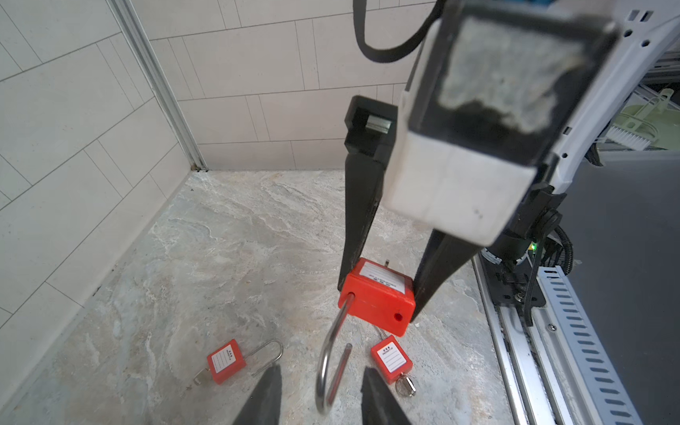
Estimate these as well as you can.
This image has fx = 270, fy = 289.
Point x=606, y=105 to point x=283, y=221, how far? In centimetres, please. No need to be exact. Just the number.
52
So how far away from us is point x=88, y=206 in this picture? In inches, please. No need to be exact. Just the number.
20
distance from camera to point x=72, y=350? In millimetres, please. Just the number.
412
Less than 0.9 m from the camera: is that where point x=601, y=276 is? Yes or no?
yes
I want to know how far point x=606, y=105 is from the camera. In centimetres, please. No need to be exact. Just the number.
31
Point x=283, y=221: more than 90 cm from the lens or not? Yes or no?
no
